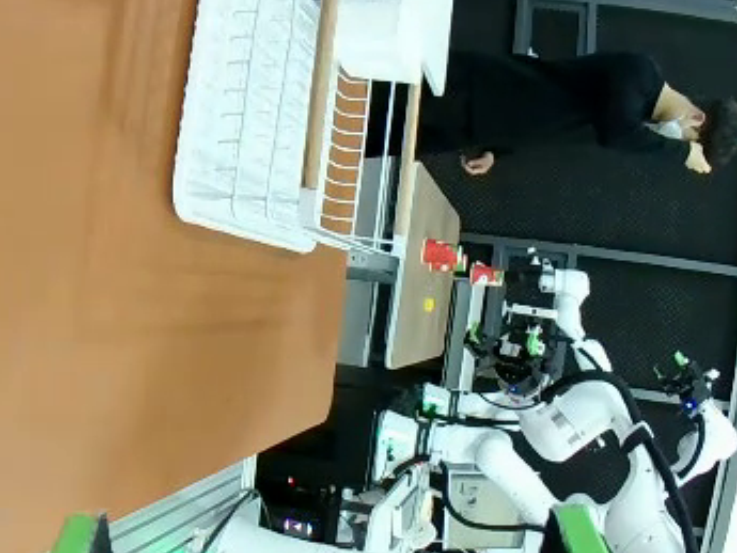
[request] Distance, the point at (129, 477) to the point at (545, 214)?
[a] 263.4 centimeters [b] 438.8 centimeters
[reply] b
[request] What's the distance from my viewpoint to the point at (97, 381)?
[a] 58.2 centimeters [b] 33.0 centimeters
[reply] a
[request] What's the camera depth reading for the point at (545, 214)?
[a] 1545.0 centimeters [b] 2775.5 centimeters [c] 860.1 centimeters [d] 478.8 centimeters
[reply] d
[request] Distance of the point at (129, 477) from the lens?
[a] 64.4 centimeters [b] 105.1 centimeters
[reply] a
[request] The point at (69, 229) — depth?
[a] 53.0 centimeters [b] 85.3 centimeters
[reply] a
[request] At what distance from the camera does the point at (161, 312) appear?
[a] 24.4 centimeters [b] 67.9 centimeters [c] 40.7 centimeters
[reply] b
[request] Please give distance of the point at (97, 381) from the point at (308, 475).
[a] 169.3 centimeters [b] 268.2 centimeters
[reply] a
[request] How far do you reckon the point at (161, 312) is from the point at (69, 229)?
[a] 16.6 centimeters [b] 28.7 centimeters [c] 9.6 centimeters [d] 5.6 centimeters
[reply] a
